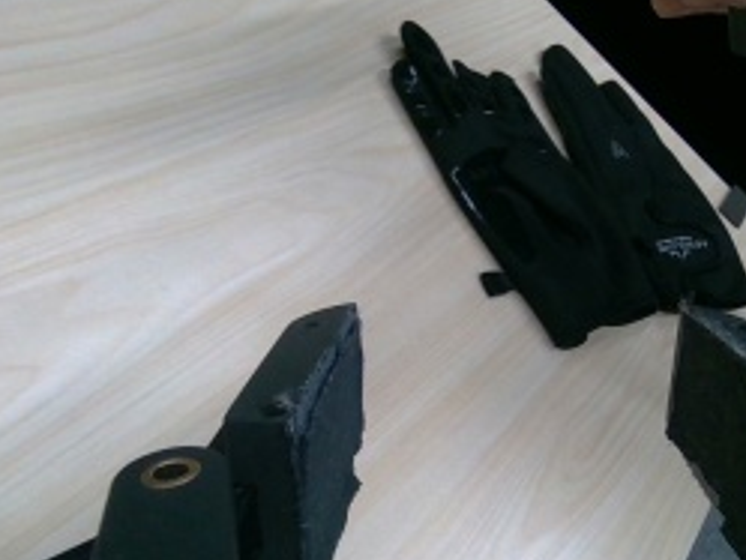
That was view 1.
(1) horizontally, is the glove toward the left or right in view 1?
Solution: Right
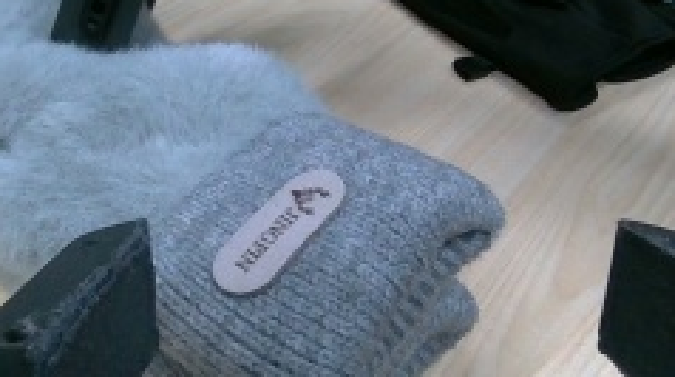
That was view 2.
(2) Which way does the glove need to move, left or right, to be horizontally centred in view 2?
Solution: Right
